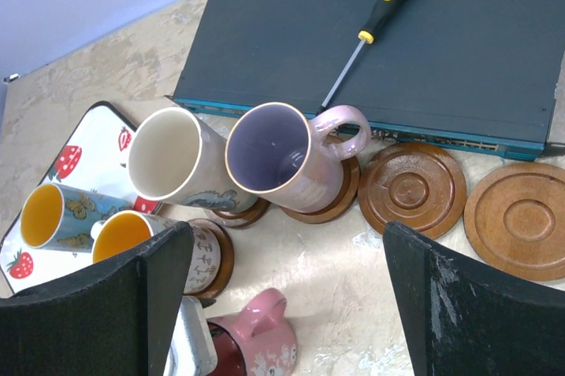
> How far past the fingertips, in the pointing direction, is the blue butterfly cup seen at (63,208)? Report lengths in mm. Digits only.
157
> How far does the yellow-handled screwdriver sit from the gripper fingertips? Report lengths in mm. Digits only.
306
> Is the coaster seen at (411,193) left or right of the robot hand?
right
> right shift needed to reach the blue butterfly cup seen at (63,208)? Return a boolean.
False
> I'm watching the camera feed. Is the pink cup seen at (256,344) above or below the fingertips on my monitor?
Below
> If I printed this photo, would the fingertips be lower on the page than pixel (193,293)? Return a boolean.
False
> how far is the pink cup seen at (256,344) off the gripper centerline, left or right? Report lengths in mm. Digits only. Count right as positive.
-30
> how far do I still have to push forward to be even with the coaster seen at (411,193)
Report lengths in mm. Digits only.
143
